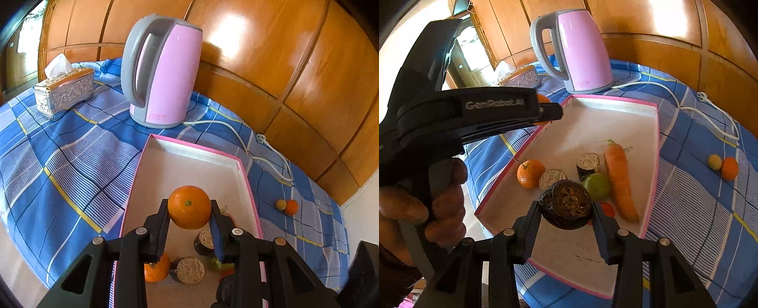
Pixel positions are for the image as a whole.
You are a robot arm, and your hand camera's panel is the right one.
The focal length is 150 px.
The green fruit at pixel 598,186 and the carrot at pixel 619,175 sit about 2.8 centimeters from each other.
Relative to the camera, the dark round fruit at pixel 566,204 sits at a depth of 10.5 centimeters.
The distance between the lens and the green fruit at pixel 598,186 is 14.6 centimeters.
The distance between the lens and the point at 666,84 is 29.6 centimeters.
The distance from the camera to the point at 662,80 exceeds that to the carrot at pixel 619,175 by 15.3 centimeters.
The point at 671,141 and the point at 655,60 differ in depth, and the closer of them is the point at 671,141.
